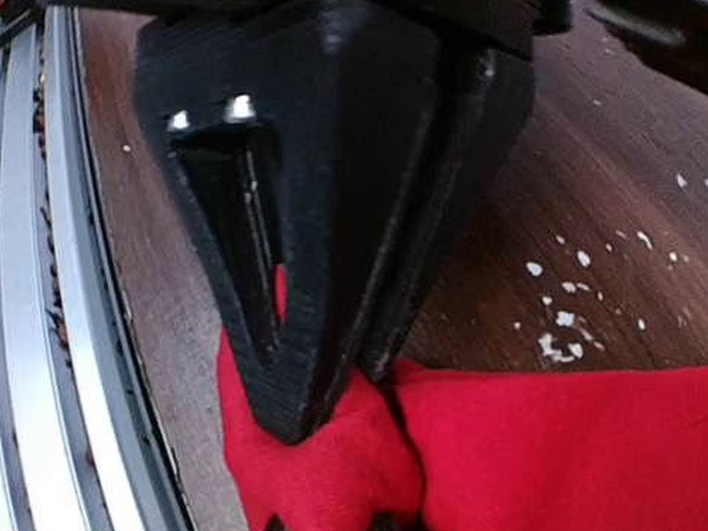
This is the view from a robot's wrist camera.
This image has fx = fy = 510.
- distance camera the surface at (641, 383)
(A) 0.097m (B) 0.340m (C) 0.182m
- (A) 0.097m
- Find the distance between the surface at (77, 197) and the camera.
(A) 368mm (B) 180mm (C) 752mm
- (B) 180mm
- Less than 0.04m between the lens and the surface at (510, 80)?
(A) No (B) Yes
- (A) No
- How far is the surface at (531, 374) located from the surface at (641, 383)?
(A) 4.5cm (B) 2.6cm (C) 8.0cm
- (B) 2.6cm
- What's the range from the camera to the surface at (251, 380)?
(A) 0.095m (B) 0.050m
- (A) 0.095m
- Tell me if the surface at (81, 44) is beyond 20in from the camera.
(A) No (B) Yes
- (A) No
